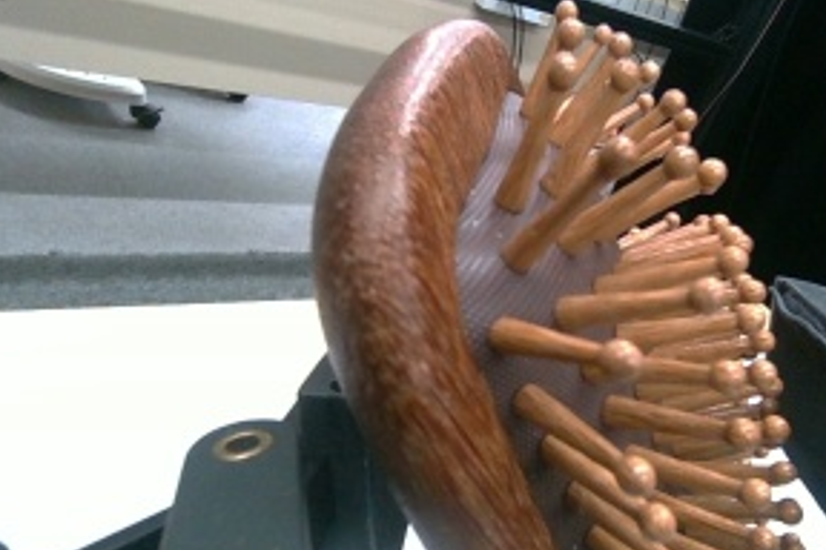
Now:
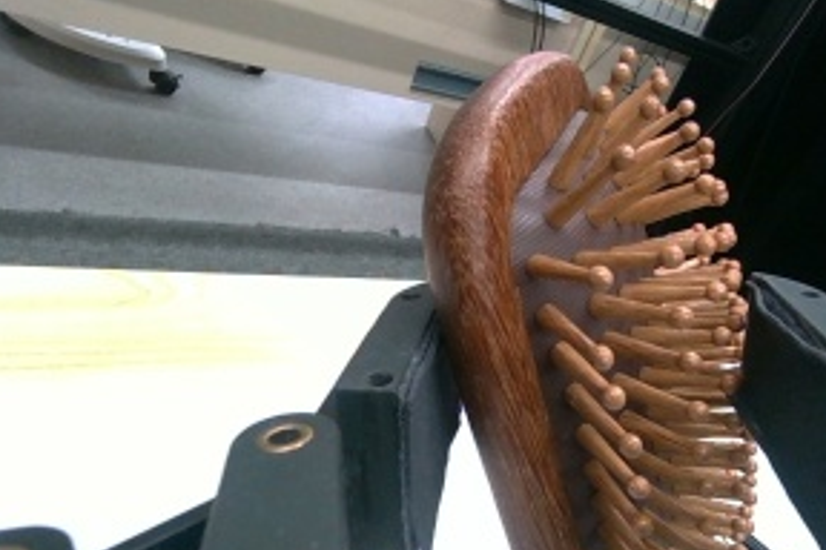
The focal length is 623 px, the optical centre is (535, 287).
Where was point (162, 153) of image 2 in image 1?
[147, 187]
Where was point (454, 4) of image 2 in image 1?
[430, 15]
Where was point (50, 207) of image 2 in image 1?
[36, 251]
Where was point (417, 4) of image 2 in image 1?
[392, 17]
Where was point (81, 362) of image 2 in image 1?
[37, 414]
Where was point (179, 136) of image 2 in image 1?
[163, 169]
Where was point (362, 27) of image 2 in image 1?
[339, 45]
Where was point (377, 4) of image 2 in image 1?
[352, 20]
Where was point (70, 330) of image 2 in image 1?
[26, 381]
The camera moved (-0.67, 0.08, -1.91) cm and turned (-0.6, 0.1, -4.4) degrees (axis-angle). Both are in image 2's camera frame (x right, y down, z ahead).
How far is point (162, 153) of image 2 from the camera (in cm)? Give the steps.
In image 1: (147, 187)
Lens distortion: small
Without the rotation = (147, 187) rotated by (0.6, -0.1, 4.4) degrees = (154, 151)
Parallax in x = 154 - 162 = -8 px, too small to triangulate
Depth by eye ≈ 138.4 cm
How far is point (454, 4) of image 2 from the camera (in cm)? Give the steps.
In image 1: (430, 15)
Lens distortion: small
Without the rotation = (430, 15) rotated by (0.6, -0.1, 4.4) degrees = (450, 0)
Parallax in x = 450 - 454 = -4 px, too small to triangulate
Depth by eye ≈ 125.3 cm
